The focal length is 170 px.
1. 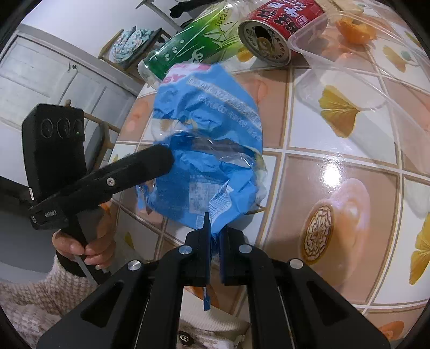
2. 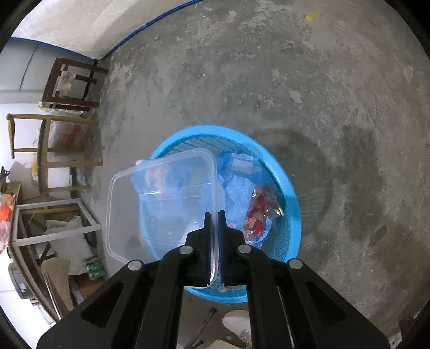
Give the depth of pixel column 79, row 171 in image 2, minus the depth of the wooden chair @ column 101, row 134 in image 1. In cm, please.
44.6
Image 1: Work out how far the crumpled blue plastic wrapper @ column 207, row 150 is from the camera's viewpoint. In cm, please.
11.4
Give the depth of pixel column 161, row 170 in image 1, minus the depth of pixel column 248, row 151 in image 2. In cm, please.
-6.7
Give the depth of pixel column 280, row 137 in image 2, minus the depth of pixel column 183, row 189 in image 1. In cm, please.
21.2
